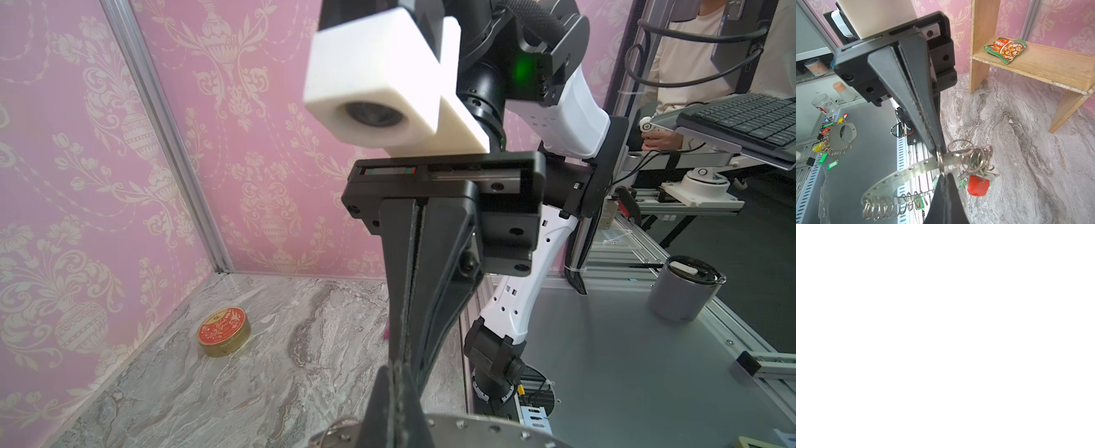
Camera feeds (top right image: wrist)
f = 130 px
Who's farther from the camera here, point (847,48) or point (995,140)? point (995,140)
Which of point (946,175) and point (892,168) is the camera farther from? point (892,168)
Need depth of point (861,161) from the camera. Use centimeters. 54
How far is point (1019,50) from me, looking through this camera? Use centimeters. 48
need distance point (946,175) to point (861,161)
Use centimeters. 60
